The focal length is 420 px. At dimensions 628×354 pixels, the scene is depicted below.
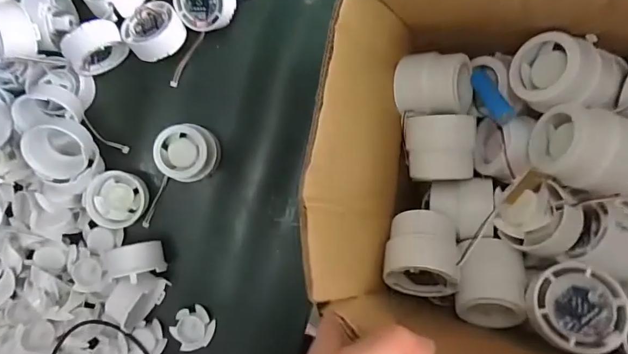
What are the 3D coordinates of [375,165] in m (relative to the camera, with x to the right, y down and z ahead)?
(0.047, -0.009, 0.319)

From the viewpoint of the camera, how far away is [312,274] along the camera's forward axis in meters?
0.26

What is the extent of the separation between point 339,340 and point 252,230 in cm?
22.8

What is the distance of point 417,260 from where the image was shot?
0.30 meters

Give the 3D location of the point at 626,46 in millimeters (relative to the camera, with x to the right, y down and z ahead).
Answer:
(231, -97, 300)

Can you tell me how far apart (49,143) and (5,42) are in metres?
0.09

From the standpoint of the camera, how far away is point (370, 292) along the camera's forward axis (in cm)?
29.8

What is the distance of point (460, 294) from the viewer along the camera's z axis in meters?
0.31

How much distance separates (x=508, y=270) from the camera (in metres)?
0.31

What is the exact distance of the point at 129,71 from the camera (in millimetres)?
422

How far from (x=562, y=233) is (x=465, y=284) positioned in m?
0.08

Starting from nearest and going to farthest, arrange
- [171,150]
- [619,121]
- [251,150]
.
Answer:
[619,121], [171,150], [251,150]

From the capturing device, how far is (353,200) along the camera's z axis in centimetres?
29.7

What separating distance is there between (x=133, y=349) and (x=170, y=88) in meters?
0.26

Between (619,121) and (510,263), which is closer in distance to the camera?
(619,121)

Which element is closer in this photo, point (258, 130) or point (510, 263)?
point (510, 263)

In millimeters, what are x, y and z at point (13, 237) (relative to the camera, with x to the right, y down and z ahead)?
(-285, 57, 402)

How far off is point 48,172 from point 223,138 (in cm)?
16.2

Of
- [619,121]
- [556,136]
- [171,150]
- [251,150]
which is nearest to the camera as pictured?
[619,121]

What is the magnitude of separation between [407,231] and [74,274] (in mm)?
320

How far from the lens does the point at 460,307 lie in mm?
309

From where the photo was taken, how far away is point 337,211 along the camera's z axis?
0.931 ft

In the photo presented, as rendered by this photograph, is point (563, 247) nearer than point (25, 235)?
Yes
